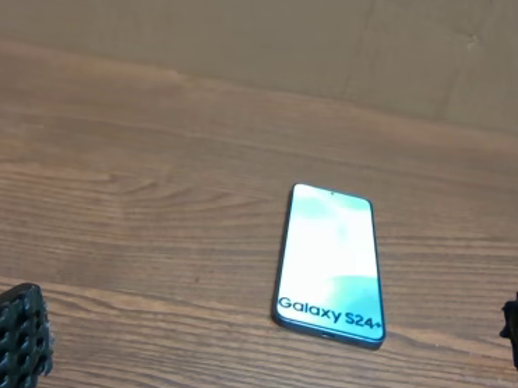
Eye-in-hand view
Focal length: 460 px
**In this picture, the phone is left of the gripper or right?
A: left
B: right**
B

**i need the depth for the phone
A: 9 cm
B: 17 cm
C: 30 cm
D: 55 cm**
C

